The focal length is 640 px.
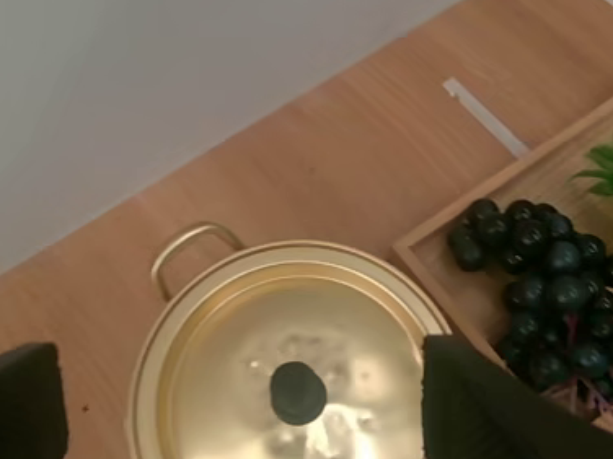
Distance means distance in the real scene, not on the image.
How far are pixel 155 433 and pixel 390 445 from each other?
0.379 feet

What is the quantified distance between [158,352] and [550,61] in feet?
1.21

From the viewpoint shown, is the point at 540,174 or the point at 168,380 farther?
the point at 540,174

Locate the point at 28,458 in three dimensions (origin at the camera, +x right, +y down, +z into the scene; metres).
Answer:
(-0.047, 0.039, 0.107)

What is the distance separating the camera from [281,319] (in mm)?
340

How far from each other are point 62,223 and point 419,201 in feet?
0.81

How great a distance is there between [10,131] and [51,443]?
273 millimetres

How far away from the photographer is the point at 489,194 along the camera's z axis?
0.42 meters

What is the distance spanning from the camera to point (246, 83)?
44.3cm

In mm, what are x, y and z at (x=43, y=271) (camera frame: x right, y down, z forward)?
(-182, 29, 440)

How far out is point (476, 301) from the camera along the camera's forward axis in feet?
1.32

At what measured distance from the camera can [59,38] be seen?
0.32 m

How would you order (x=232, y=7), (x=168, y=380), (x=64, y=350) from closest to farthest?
(x=168, y=380), (x=232, y=7), (x=64, y=350)

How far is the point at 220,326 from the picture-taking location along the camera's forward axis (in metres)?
0.34

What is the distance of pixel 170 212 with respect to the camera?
0.45m

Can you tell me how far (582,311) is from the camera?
363 mm

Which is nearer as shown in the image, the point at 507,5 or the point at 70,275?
the point at 70,275

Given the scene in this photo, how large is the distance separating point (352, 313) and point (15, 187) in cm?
21.8

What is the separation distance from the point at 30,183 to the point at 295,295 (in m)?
0.18

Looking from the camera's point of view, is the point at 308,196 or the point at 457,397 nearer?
the point at 457,397

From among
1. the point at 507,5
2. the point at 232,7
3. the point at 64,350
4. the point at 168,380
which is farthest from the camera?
the point at 507,5

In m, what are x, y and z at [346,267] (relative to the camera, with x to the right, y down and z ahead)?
(0.022, 0.021, 0.347)

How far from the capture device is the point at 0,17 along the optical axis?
0.953ft
